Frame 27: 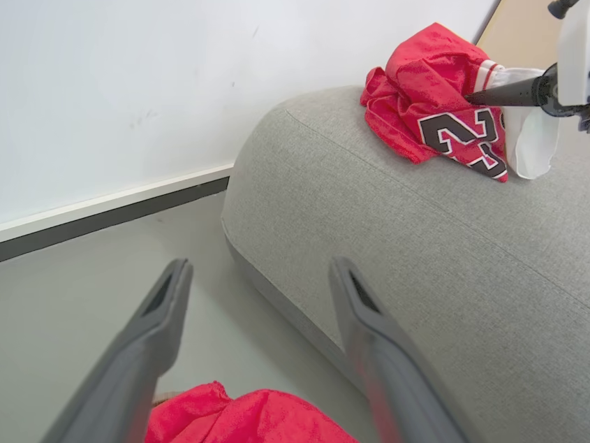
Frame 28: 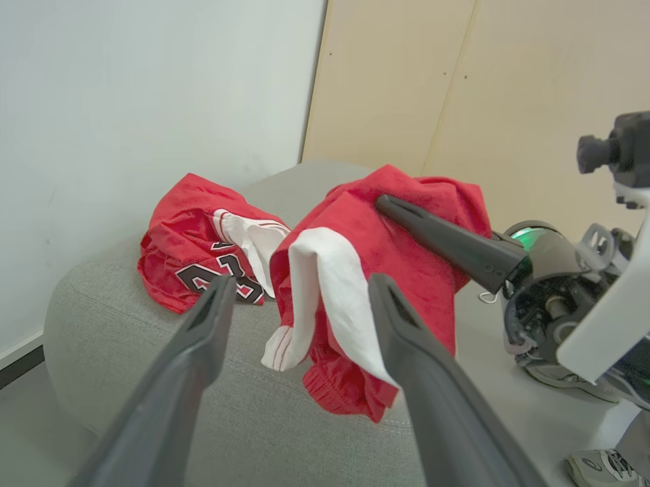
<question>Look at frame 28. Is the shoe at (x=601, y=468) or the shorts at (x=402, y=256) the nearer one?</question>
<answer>the shorts</answer>
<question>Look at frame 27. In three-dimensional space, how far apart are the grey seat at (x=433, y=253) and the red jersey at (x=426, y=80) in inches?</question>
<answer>around 7.1 inches</answer>
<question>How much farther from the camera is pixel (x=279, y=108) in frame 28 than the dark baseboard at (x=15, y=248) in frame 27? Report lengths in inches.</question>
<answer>33.4 inches</answer>
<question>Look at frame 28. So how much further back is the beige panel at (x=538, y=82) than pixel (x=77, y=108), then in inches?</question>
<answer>around 29.9 inches</answer>
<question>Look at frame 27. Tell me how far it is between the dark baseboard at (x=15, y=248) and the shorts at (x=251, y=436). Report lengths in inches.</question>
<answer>around 19.0 inches</answer>
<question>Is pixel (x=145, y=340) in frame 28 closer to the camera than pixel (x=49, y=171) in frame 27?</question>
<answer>yes</answer>
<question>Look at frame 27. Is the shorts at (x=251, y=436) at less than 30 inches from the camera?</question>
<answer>yes</answer>
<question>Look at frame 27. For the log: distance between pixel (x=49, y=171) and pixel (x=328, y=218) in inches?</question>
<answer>around 16.5 inches</answer>
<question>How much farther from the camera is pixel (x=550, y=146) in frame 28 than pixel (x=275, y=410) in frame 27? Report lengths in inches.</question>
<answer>43.2 inches</answer>
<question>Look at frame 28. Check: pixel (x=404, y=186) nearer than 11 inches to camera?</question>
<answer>yes</answer>
